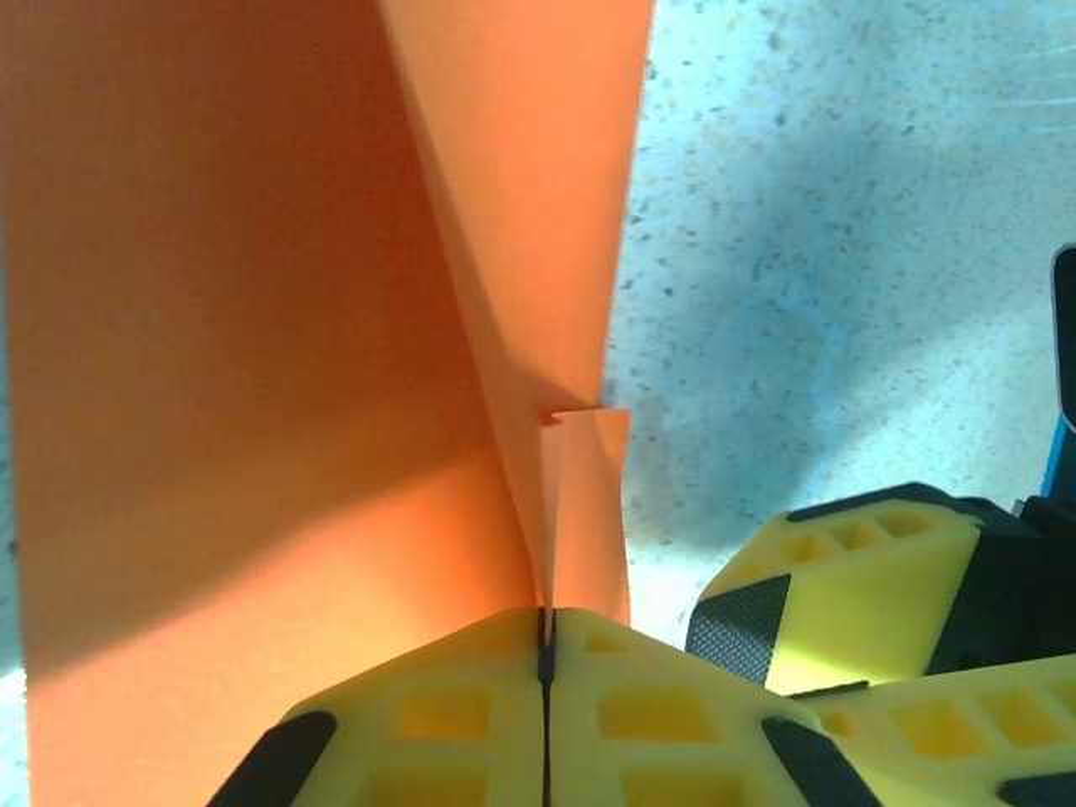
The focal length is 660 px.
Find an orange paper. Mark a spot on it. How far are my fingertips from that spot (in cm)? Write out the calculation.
Where the fingertips would meet: pixel (546, 643), depth ≈ 9.3 cm
Orange paper: pixel (286, 382), depth ≈ 9.6 cm
Ahead = object depth - fingertip depth = 9.6 - 9.3 = 0.3 cm
Right of the fingertips ≈ -3.8 cm
Down from the fingertips ≈ -3.7 cm
Distance = sqrt(ahead^2 + right^2 + down^2) = sqrt(0.3^2 + (-3.8)^2 + (-3.7)^2) = 5.3 cm
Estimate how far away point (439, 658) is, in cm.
7.3
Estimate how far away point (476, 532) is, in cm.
12.7
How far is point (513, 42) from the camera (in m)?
0.107
